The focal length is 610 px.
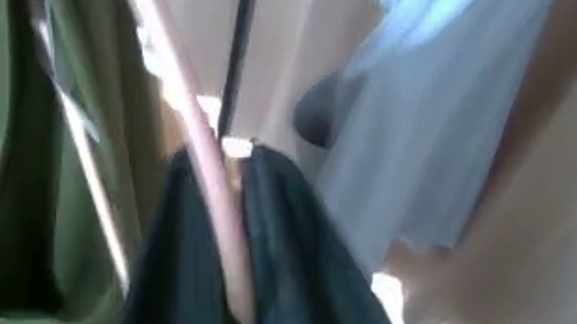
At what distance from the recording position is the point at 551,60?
77.1 cm

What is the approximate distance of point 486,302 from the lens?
1105 mm

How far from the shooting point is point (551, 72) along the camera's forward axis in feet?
2.55

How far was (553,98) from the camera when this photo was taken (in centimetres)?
79.6

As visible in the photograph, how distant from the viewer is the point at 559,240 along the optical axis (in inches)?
36.19

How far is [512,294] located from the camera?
1047 millimetres

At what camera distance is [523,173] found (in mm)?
891

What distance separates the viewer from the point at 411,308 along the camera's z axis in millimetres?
1271
